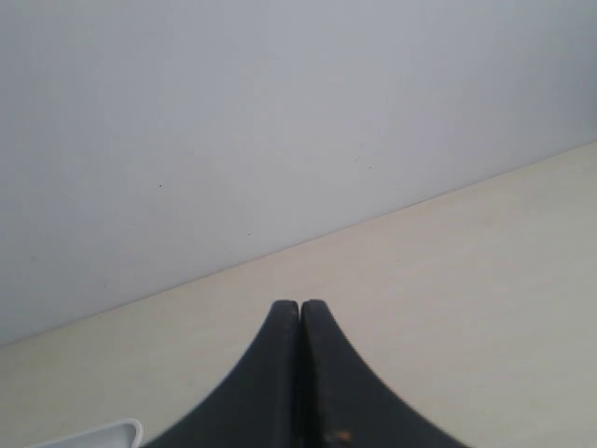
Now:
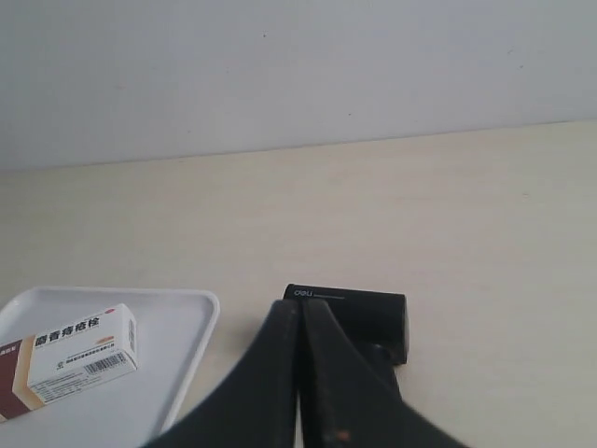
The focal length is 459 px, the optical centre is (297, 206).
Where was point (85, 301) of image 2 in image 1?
out of view
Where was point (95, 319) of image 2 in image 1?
out of view
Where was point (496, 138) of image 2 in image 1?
[371, 227]
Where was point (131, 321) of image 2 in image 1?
out of view
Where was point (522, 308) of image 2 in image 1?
[408, 346]
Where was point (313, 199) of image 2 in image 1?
[227, 312]
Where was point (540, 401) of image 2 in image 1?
[432, 414]
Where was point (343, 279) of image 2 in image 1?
hidden
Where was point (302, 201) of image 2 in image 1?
[217, 317]
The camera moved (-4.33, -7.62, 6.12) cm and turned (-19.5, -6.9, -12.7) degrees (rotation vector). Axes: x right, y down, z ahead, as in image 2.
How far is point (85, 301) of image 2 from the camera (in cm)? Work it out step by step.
Same point in image 1: out of view, so can't triangulate
Estimated depth: about 50.5 cm
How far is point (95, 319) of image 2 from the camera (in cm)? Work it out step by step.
Same point in image 1: out of view, so can't triangulate
Estimated depth: about 43.3 cm
